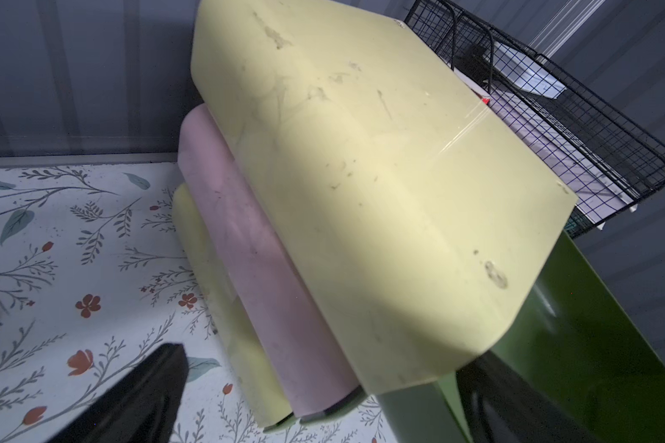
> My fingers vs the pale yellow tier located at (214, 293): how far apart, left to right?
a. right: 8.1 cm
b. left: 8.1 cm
b
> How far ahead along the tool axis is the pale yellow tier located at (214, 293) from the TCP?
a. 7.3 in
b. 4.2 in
b
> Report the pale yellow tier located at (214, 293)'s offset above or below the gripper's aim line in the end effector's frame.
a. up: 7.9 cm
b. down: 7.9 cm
b
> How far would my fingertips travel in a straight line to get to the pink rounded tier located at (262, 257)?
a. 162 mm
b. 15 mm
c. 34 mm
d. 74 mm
d
